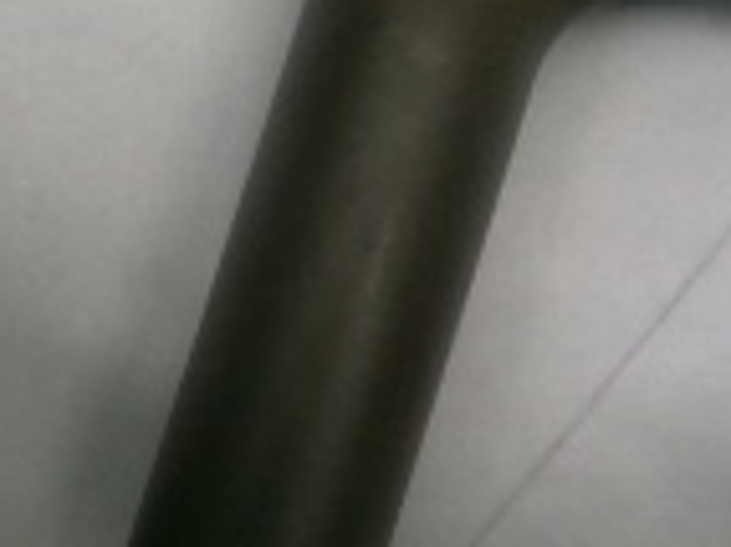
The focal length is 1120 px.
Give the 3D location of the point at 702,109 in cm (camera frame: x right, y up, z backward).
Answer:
(2.9, 1.4, -9.9)

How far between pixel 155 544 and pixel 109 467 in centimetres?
2.4

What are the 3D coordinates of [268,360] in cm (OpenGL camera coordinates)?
(-0.7, -0.6, -7.7)

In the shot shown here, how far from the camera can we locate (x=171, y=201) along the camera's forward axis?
96mm

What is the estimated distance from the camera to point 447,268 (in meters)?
0.083

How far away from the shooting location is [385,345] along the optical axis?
0.081 meters

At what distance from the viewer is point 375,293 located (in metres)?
0.080

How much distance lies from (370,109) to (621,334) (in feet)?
0.106

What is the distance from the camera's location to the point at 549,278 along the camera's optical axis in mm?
98

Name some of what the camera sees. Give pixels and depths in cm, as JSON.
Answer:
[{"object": "dark comb", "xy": [329, 324], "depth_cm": 7.9}]

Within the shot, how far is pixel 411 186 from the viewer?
8.1 centimetres

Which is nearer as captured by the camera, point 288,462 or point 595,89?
point 288,462

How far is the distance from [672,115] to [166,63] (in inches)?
1.74

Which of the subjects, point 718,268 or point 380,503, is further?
point 718,268

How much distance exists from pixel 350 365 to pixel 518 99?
0.025 m

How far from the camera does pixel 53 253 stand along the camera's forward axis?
0.312ft

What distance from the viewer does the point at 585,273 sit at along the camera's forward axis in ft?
0.321
